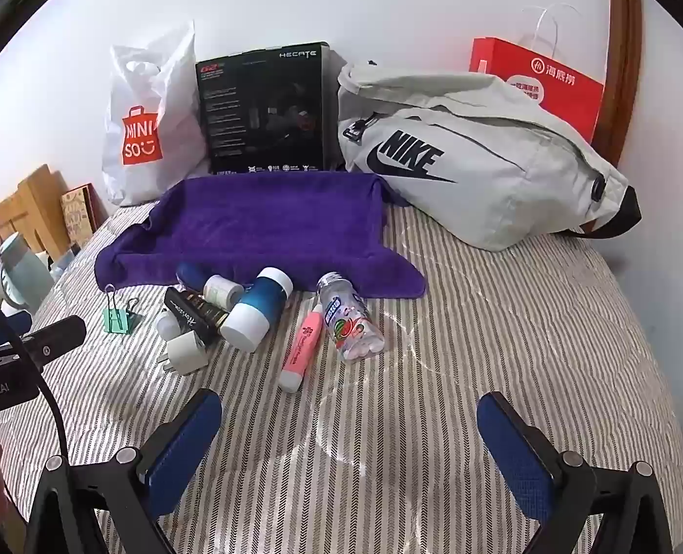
Compute the depth of the spot at <143, 401> in camera coordinates.
Answer:
~0.204 metres
Give the depth of the spot at <378, 195> relative to the camera.
Answer:
~0.374 metres
is the spot at <353, 160> behind the spot at <500, 491> depth-wise
(yes/no)
Answer:
yes
Which is the closer of the two, the spot at <399, 380> or the spot at <109, 218>?
Answer:
the spot at <399, 380>
What's the spatial distance between the spot at <399, 380> and the spot at <500, 491>?
Answer:
~0.121 metres
the camera and the spot at <148, 346> less than 0.13 metres apart? (yes/no)
Answer:
no
